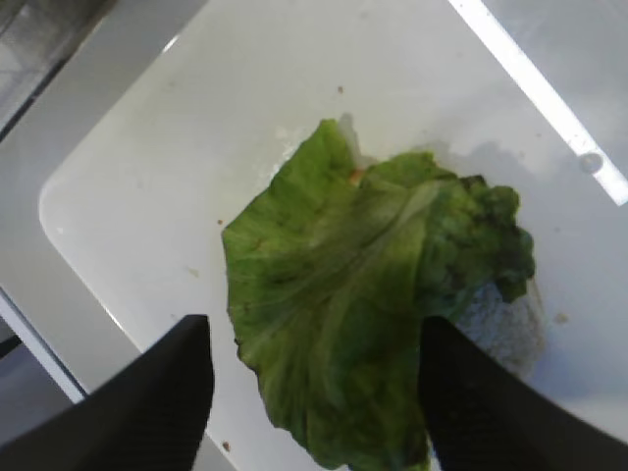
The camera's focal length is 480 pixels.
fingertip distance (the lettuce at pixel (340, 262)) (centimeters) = 3
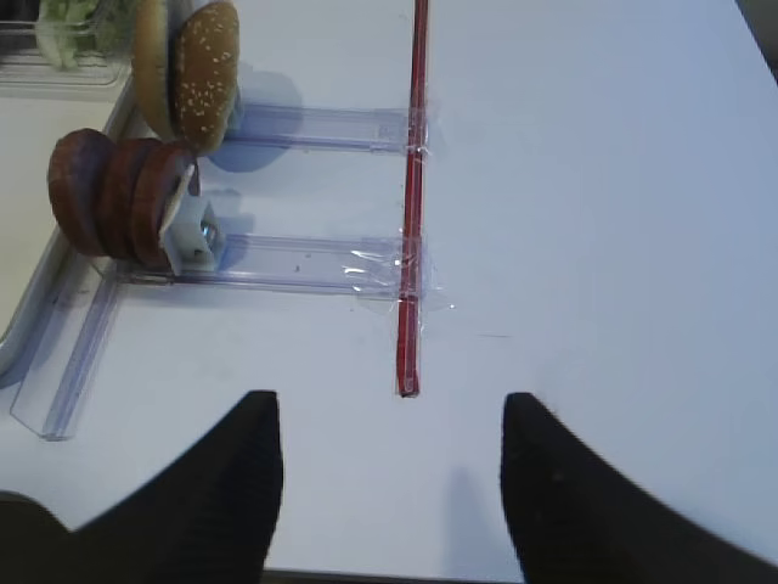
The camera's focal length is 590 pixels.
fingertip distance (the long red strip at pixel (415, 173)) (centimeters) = 29
